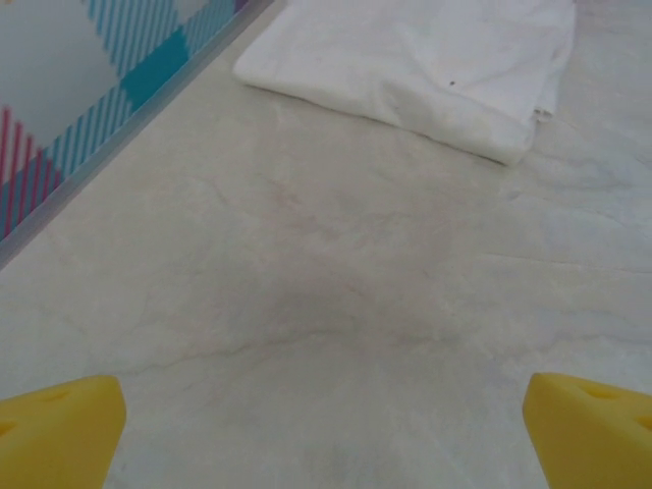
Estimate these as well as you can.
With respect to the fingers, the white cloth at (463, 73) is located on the right.
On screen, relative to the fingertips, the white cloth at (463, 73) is higher.
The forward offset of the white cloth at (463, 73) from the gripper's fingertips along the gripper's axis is 24.6 centimetres.
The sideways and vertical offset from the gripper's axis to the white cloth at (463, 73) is 10.4 centimetres right and 5.8 centimetres up.
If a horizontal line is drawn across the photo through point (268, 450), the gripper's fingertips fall above it.
